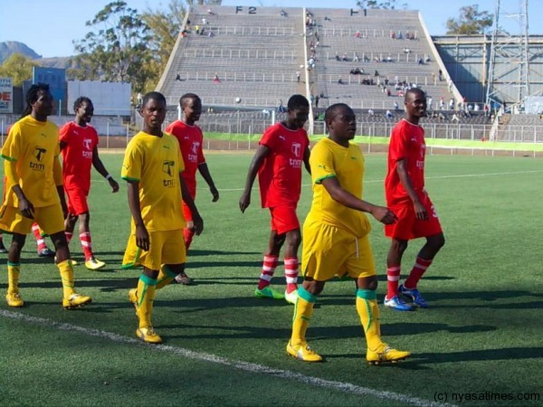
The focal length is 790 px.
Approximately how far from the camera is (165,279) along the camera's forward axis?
6.58 metres

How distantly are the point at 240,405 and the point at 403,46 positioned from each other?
242 ft

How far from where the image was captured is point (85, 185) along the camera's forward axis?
9.83 m

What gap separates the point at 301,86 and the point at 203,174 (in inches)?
2357

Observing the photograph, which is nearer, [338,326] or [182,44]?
[338,326]

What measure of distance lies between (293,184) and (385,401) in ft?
11.4

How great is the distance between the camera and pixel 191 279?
28.8 ft

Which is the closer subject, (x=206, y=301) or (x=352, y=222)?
(x=352, y=222)

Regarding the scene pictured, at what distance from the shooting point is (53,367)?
545cm

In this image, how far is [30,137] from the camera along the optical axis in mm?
7344

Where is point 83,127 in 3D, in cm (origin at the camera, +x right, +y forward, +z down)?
(-234, 983, -95)

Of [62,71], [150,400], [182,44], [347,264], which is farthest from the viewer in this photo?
[182,44]

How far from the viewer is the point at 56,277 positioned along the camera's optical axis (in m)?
8.88

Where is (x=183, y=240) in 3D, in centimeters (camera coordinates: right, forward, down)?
(-73, 650, 30)

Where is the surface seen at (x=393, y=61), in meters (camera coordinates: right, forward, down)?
(11.29, 73.25, -13.22)

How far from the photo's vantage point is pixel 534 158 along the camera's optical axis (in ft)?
141

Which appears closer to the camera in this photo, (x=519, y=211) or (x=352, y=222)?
(x=352, y=222)

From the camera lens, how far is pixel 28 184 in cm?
736

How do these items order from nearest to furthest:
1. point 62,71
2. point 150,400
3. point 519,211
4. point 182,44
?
1. point 150,400
2. point 519,211
3. point 62,71
4. point 182,44

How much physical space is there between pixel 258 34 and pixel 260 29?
45.0 inches

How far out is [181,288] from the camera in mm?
8391

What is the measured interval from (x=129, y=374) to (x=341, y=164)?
2.10 metres

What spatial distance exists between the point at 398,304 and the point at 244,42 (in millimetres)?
69644
